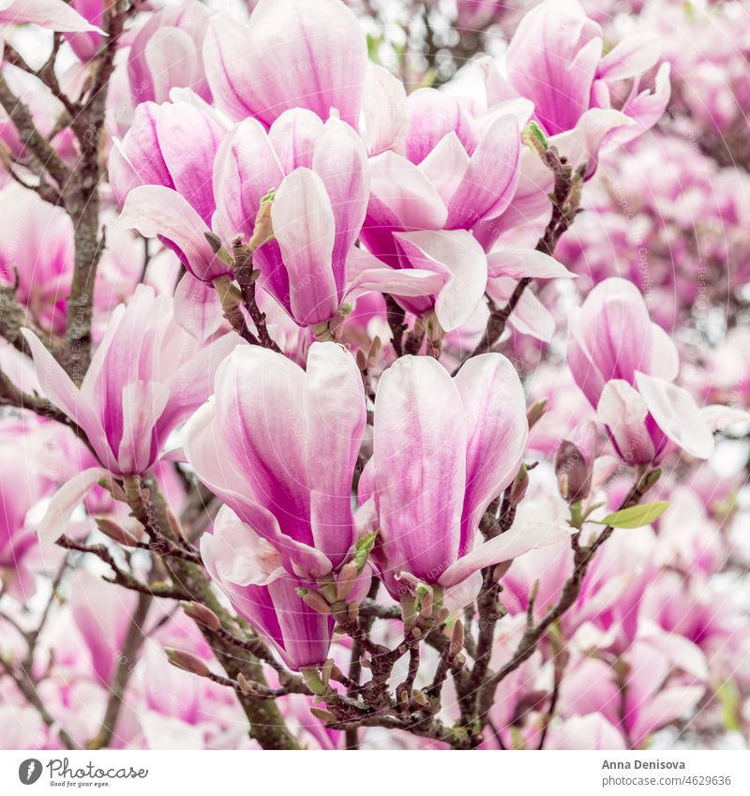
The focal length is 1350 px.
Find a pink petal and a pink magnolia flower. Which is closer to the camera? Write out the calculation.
Pink petal: pixel (418, 467), depth ≈ 46.0 cm
Pink magnolia flower: pixel (128, 392), depth ≈ 51.5 cm
Depths: 46.0 < 51.5
Closer to the camera: pink petal
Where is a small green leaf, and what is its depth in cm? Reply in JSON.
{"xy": [635, 515], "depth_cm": 56.1}
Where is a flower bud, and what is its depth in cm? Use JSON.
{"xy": [576, 463], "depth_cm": 56.4}
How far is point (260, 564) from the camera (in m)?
0.48
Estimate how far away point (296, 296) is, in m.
0.49
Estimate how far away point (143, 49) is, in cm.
60.7
